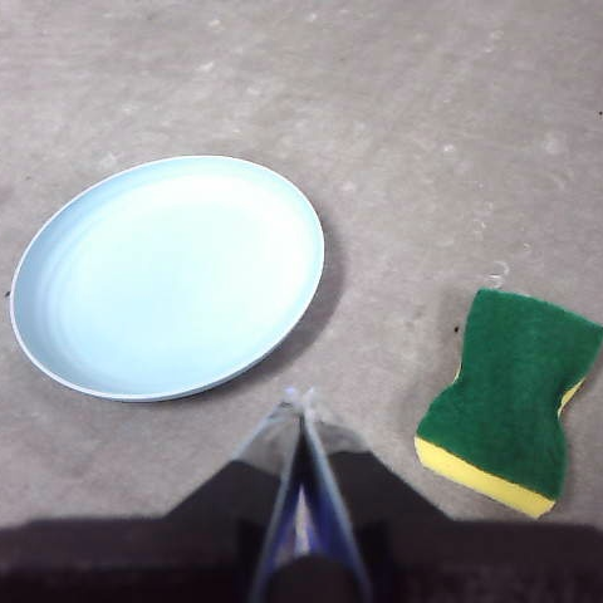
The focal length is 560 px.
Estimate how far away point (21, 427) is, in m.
0.33
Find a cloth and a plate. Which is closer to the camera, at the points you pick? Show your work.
Cloth: pixel (513, 395), depth ~ 27.5 cm
Plate: pixel (168, 275), depth ~ 38.0 cm
Comparison: 27.5 < 38.0
Closer: cloth
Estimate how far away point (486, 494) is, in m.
0.28
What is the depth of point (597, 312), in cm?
33.5
